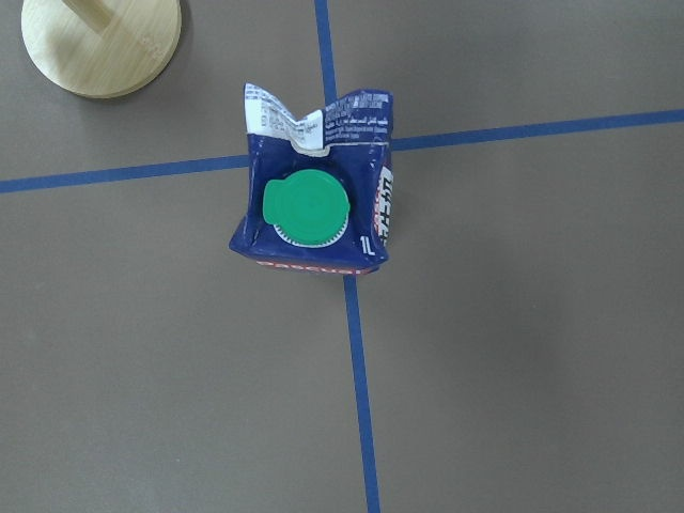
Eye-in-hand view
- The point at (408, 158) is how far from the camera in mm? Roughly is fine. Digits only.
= 402
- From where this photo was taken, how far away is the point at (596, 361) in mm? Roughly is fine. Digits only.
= 396
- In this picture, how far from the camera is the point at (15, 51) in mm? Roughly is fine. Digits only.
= 408
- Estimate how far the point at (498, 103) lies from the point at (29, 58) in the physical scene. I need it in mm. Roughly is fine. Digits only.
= 386
